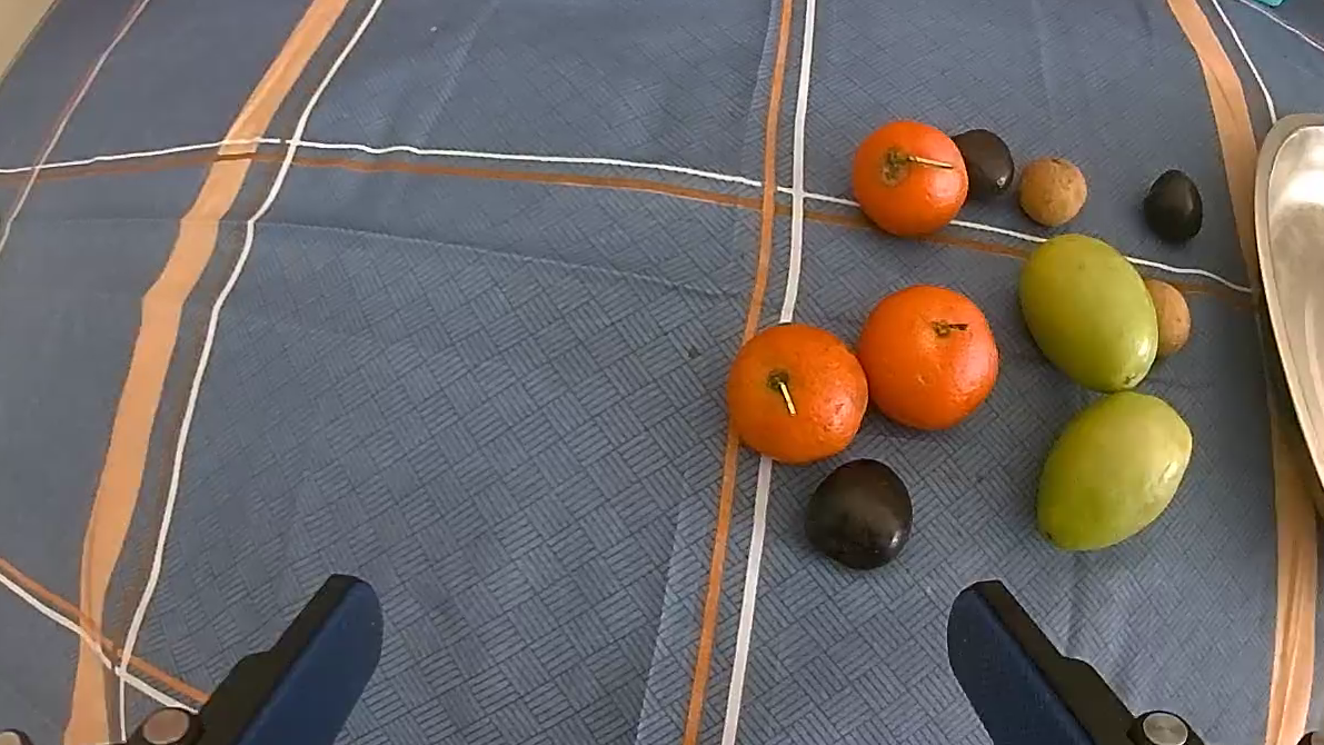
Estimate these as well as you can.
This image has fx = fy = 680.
the dark round fruit seen at column 859, row 513 physical width: 2.7 cm.
measured depth of the green fruit seen at column 1120, row 458: 14.8 cm.
viewer distance to the dark round fruit seen at column 859, row 513: 16.5 cm.
